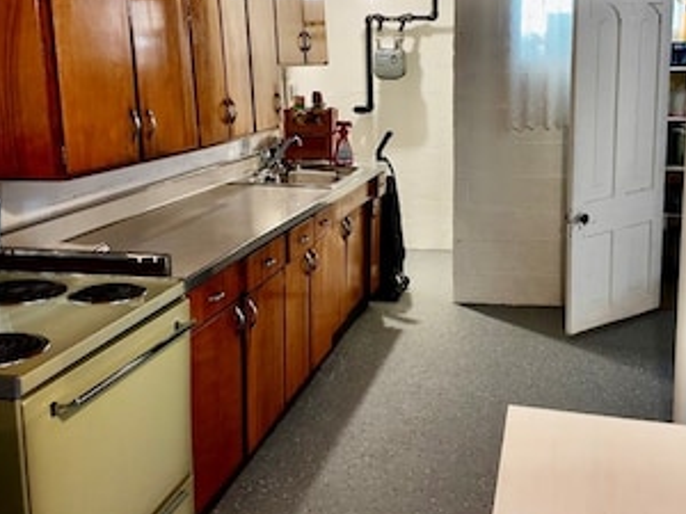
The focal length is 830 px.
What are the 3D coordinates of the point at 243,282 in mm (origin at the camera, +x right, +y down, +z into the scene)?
(-337, 85, 2926)

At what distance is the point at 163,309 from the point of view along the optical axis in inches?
88.5

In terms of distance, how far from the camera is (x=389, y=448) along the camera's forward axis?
10.7 feet

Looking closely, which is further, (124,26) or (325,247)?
(325,247)

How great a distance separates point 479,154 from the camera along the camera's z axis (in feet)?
16.0

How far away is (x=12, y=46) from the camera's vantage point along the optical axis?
2.45 meters

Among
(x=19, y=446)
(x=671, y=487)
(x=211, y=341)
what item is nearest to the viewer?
(x=671, y=487)

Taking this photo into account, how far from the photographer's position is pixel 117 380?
2007mm

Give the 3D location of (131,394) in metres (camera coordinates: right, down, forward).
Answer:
(-0.50, 0.33, 2.07)

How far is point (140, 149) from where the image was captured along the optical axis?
2.90 meters

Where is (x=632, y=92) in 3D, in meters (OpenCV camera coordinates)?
(1.56, -0.89, 4.28)

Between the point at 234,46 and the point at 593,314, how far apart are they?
2357 millimetres

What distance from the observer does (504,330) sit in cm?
459

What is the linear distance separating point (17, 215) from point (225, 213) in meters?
0.92

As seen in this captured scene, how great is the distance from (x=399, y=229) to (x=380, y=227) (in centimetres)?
14

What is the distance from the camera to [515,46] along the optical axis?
468cm

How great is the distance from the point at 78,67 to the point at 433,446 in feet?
6.19

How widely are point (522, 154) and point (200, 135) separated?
2.19 meters

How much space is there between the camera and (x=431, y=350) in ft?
14.1

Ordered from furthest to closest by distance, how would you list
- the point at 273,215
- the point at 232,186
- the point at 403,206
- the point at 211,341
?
the point at 403,206 → the point at 232,186 → the point at 273,215 → the point at 211,341

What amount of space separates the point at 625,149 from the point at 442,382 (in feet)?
5.40

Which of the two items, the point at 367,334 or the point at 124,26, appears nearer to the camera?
the point at 124,26
